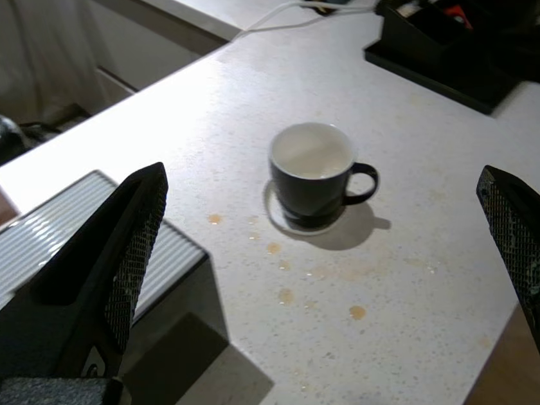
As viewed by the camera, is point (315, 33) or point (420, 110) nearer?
point (420, 110)

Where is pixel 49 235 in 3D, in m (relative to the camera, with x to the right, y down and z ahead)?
(-0.154, 0.023, 0.299)

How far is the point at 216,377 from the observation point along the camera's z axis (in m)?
0.383

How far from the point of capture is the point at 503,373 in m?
1.148

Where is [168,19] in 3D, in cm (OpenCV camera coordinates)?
(-23.8, -43.0, 98.6)

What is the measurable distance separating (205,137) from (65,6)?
110.5 centimetres

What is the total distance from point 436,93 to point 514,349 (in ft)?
3.028

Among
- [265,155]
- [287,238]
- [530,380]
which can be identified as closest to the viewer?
[287,238]

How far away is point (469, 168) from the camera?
0.546 m

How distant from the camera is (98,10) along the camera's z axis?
1.222 metres

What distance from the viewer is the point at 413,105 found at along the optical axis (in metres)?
0.634

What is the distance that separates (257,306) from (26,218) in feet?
0.731

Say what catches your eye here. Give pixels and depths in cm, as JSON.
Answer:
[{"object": "black cup", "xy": [312, 178], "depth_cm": 43.9}]

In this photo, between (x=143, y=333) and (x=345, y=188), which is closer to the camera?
(x=143, y=333)

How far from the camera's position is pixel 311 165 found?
0.444 metres

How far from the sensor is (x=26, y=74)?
1635 millimetres

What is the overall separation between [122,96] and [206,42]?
636mm

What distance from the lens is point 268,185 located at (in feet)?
1.752
